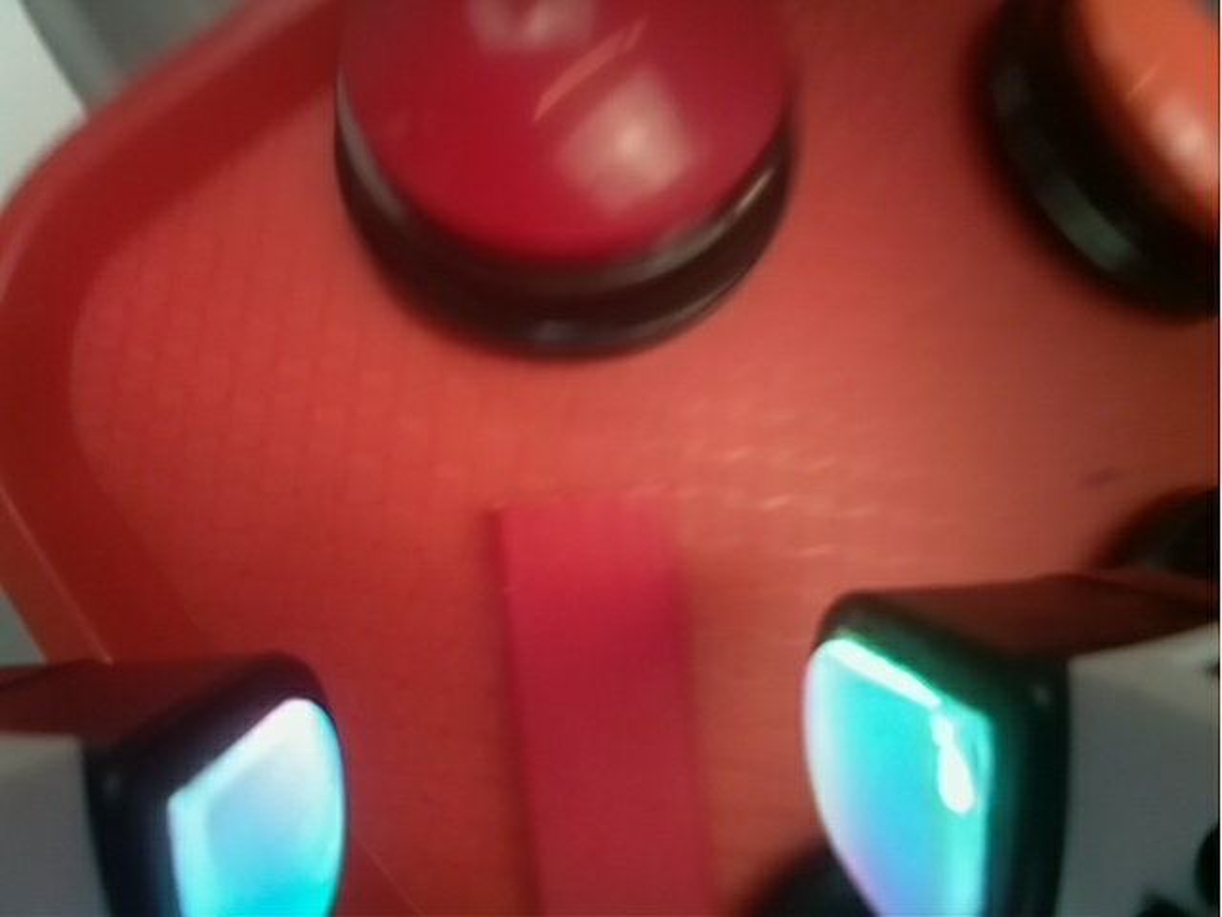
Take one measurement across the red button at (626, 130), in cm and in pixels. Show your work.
Real size: about 6.4 cm
Edge pixels: (359, 130), (776, 130)
Size in the image = 776 - 359 = 417 px
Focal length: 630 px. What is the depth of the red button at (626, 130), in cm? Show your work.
Distance = focal length * real size / size in the image = 630 * 6.4 / 417 = 9.7 cm
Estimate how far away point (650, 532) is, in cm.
10.3
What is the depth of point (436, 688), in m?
0.111
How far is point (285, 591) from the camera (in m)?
0.113
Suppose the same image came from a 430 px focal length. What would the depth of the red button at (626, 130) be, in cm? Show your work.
Distance = focal length * real size / size in the image = 430 * 6.4 / 417 = 6.6 cm
